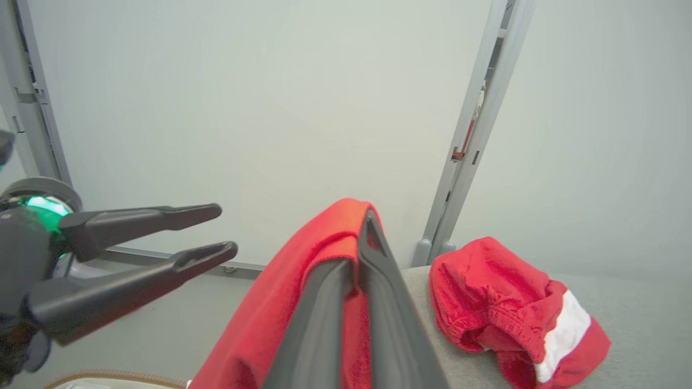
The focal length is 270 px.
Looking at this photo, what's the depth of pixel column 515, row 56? Approximately 54.4 cm.
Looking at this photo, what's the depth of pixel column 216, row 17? Approximately 51.5 cm.
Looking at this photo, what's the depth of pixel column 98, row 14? Approximately 50.7 cm.
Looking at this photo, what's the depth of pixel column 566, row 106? Approximately 57.8 cm.
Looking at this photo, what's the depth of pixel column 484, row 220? Approximately 70.7 cm.
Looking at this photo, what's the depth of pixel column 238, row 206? Approximately 69.6 cm.
